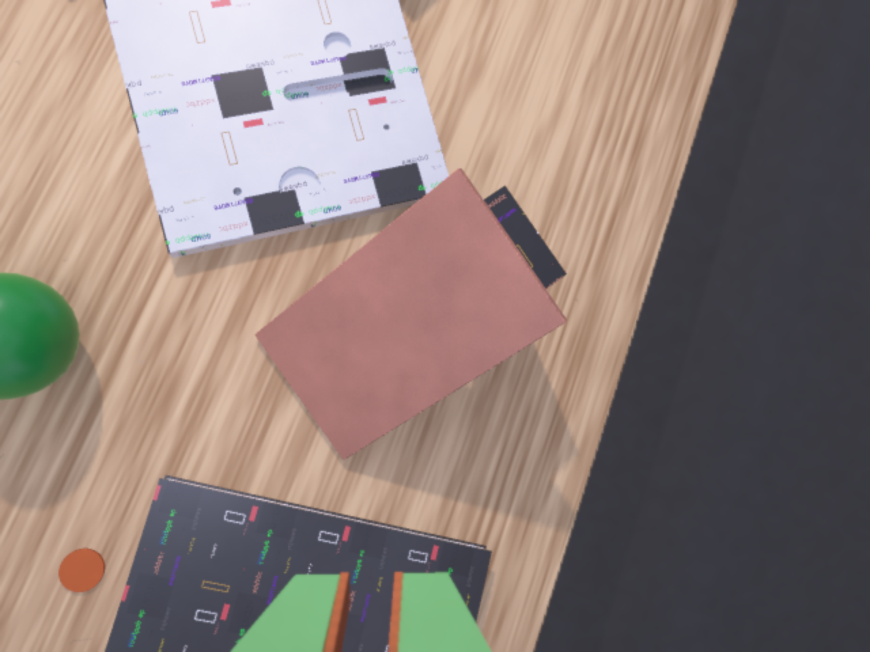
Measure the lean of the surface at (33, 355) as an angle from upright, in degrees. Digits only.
39

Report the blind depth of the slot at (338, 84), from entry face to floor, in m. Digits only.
0.007

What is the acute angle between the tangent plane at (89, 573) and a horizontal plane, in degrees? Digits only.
0

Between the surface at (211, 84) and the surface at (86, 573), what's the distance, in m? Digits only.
0.297

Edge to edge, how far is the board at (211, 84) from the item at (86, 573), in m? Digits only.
0.174

